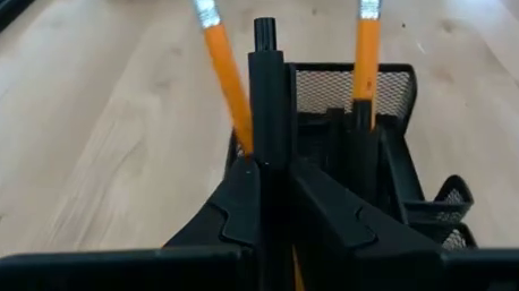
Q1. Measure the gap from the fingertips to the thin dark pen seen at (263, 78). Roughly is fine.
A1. 1 inch

